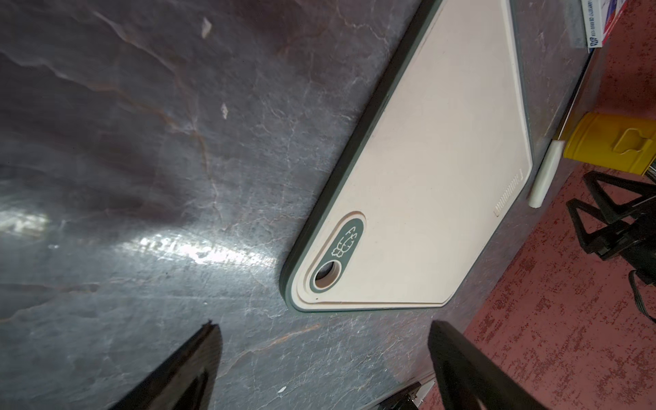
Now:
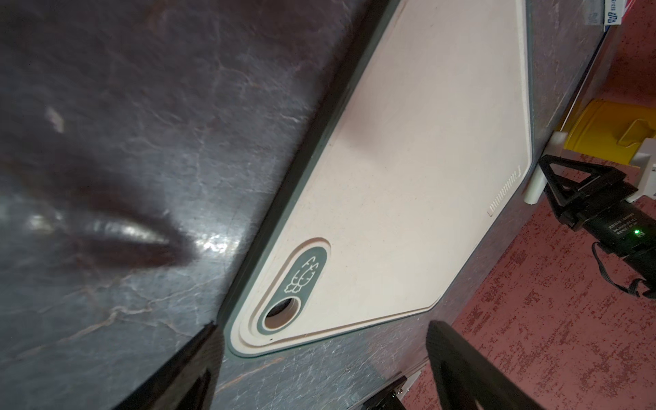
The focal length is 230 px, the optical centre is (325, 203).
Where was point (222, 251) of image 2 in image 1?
[292, 215]
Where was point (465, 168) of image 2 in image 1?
[471, 166]
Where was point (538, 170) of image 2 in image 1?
[540, 176]
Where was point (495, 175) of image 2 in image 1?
[499, 176]
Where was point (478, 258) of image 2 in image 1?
[487, 260]
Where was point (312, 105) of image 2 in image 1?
[360, 108]
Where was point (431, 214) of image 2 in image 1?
[444, 206]
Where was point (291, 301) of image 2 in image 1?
[334, 266]
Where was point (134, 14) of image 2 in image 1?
[273, 50]
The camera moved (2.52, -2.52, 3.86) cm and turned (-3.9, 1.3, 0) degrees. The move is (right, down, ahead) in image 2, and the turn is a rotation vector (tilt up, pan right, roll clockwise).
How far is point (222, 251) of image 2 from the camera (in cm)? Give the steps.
Same point in image 1: (292, 215)
Lens distortion: small
Without the rotation = (292, 215) rotated by (3.9, -1.3, 0) degrees = (287, 199)
Parallax in x = 287 - 222 = 65 px
Pixels from centre = 287 - 325 = -38 px
Depth = (focal length × move right - pixels from centre × move ahead) / parallax = (230 × 2.52 - (-38) × 3.86) / 65 = (579.6 - (-146.68)) / 65 = 726.28 / 65 = 11.2 cm
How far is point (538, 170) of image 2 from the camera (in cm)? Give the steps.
Same point in image 1: (540, 176)
Lens distortion: small
Without the rotation = (540, 176) rotated by (3.9, -1.3, 0) degrees = (533, 161)
Parallax in y = 161 - 170 = -9 px, too small to triangulate
Depth by eye ≈ 40.2 cm
